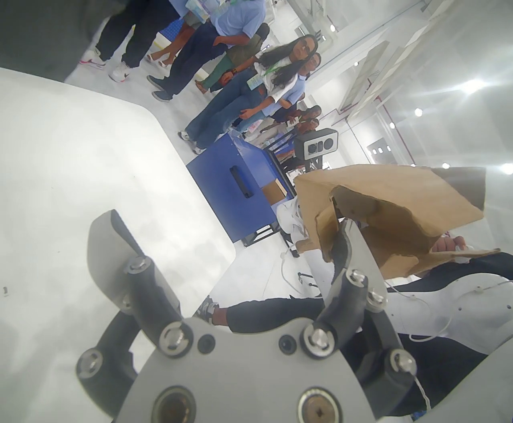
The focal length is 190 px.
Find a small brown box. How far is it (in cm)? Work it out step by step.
Location: (275, 193)
Opposite edges: (265, 197), (283, 187)
Apparent size = √((283 − 265)² + (197 − 187)²) = 21 px
Actual size ≈ 8.4 cm
Distance = focal length × actual size / apparent size = 190 × 8.4 / 21 = 76.0 cm
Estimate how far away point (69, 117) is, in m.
0.374
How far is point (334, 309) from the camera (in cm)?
6.8
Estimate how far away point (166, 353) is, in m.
0.053
